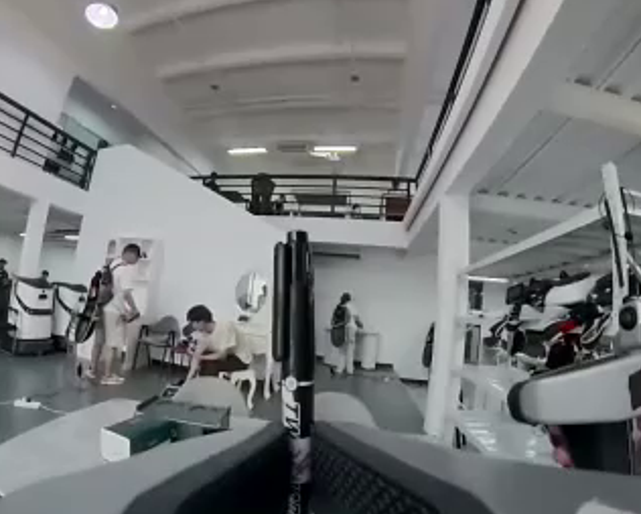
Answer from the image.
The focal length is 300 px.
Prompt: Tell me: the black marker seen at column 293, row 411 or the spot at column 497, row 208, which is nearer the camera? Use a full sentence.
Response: Measured from the camera, the closer of the black marker seen at column 293, row 411 and the spot at column 497, row 208 is the black marker seen at column 293, row 411.

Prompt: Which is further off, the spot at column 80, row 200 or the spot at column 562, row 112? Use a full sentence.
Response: Of the spot at column 80, row 200 and the spot at column 562, row 112, the one sitting further away is the spot at column 80, row 200.

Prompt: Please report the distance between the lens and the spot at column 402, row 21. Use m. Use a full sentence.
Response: In camera coordinates, the spot at column 402, row 21 has a depth of 4.96 metres.

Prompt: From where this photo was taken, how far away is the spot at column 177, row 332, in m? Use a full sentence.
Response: The scene depth at the spot at column 177, row 332 is 3.98 metres.

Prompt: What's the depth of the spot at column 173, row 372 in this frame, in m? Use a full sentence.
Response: The camera is separated from the spot at column 173, row 372 by 3.71 metres.

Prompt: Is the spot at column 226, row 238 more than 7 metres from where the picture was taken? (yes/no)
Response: no

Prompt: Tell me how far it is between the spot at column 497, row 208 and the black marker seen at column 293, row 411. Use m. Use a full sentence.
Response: The black marker seen at column 293, row 411 lies at a distance from the spot at column 497, row 208 of about 3.98 metres.

